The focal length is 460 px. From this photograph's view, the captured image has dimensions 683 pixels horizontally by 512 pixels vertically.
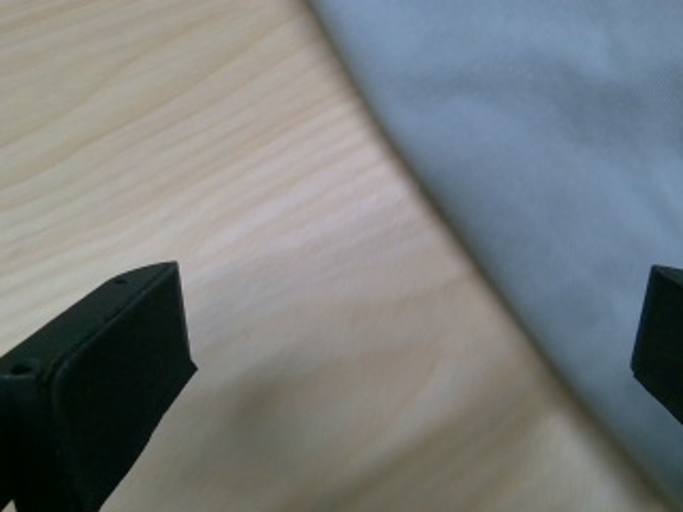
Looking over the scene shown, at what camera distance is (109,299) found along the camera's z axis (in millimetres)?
75

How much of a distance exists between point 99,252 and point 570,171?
0.449 feet

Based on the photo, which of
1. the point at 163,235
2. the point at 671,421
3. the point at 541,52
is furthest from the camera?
the point at 541,52

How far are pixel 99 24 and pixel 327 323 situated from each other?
0.443ft

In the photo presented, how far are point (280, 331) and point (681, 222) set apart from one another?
0.384 feet

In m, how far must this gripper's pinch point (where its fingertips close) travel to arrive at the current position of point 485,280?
0.025

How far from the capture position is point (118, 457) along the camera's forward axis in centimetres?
6.9

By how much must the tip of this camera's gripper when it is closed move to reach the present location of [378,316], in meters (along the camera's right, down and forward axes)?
(-0.006, 0.008, 0.008)

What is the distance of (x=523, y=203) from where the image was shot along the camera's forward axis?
130 mm

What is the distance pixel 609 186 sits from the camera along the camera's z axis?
0.432ft

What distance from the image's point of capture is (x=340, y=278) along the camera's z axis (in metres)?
0.125

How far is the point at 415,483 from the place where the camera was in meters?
0.106

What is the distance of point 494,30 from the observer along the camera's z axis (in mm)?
157

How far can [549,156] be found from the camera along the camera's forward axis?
0.136 metres

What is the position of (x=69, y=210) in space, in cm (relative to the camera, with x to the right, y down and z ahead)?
(-7.8, -1.3, 13.6)

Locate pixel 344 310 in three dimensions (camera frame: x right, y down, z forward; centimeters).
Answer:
(0.1, 1.4, 12.2)

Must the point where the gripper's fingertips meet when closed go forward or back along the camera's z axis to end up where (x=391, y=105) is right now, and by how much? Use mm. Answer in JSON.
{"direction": "forward", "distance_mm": 32}

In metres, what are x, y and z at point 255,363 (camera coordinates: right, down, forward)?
(-0.021, 0.027, 0.117)

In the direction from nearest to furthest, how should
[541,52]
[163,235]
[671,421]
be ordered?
[671,421] < [163,235] < [541,52]

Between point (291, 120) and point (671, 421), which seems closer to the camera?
point (671, 421)

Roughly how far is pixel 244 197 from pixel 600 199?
0.103m

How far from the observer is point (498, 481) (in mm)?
103

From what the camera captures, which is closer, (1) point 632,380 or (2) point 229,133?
(1) point 632,380

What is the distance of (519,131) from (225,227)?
0.305ft

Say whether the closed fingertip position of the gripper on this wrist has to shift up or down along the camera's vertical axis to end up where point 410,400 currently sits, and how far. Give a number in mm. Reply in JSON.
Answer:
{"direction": "down", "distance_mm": 28}

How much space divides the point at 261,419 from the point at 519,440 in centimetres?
6.2
